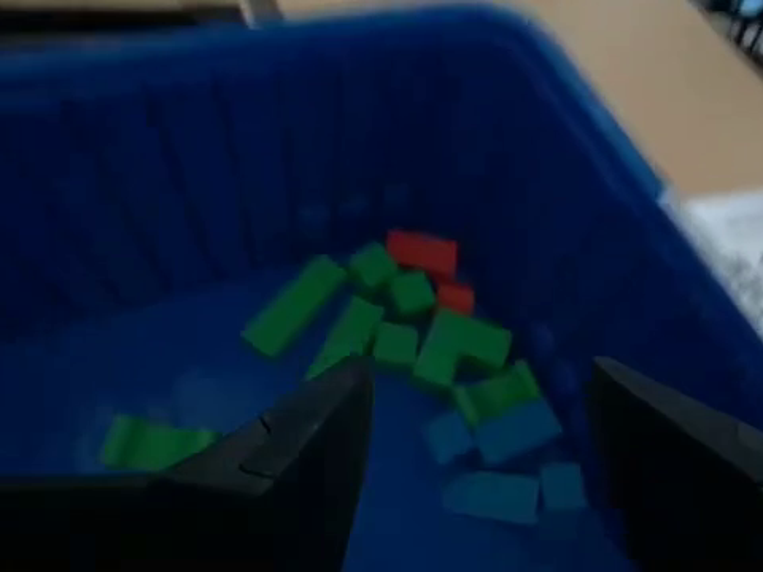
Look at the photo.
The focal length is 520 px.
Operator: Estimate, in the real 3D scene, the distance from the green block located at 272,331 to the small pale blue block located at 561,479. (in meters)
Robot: ~0.222 m
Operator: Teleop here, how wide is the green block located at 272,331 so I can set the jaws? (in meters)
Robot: ~0.031 m
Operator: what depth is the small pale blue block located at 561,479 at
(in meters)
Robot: ~0.333 m
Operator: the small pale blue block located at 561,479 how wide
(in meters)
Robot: ~0.027 m
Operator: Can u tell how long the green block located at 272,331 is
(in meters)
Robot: ~0.088 m
